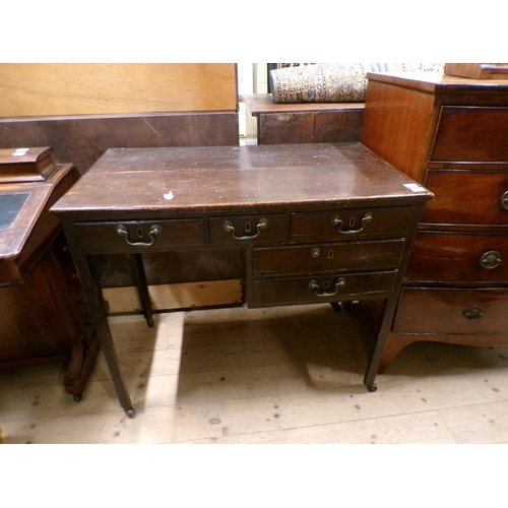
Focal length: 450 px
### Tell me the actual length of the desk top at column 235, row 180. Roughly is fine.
About 949mm.

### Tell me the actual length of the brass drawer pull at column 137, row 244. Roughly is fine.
About 95mm.

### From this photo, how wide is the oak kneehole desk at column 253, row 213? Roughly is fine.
About 900mm.

